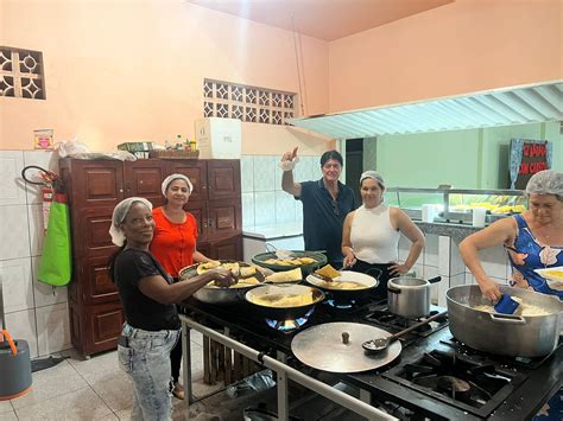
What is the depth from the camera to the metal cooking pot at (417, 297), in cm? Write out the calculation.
Edge pixels: (387, 281), (440, 281)
Real size across the line of sight ~ 20.7 cm
Size in the image = 440 - 387 = 53 px
Focal length ~ 400 px
Distance = focal length * real size / size in the image = 400 * 20.7 / 53 = 156.2 cm
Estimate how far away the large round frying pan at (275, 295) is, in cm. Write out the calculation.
Edge pixels: (246, 301), (324, 297)
Real size across the line of sight ~ 32.1 cm
Size in the image = sqrt((324 - 246)**2 + (301 - 297)**2) = 78 px
Distance = focal length * real size / size in the image = 400 * 32.1 / 78 = 164.6 cm
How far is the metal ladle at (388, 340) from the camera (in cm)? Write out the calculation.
Edge pixels: (362, 347), (446, 314)
Real size across the line of sight ~ 29.8 cm
Size in the image = sqrt((446 - 362)**2 + (347 - 314)**2) = 90 px
Distance = focal length * real size / size in the image = 400 * 29.8 / 90 = 132.4 cm
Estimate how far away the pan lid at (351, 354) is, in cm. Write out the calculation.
Edge pixels: (290, 347), (402, 347)
Real size across the line of sight ~ 37.5 cm
Size in the image = 402 - 290 = 112 px
Distance = focal length * real size / size in the image = 400 * 37.5 / 112 = 133.9 cm
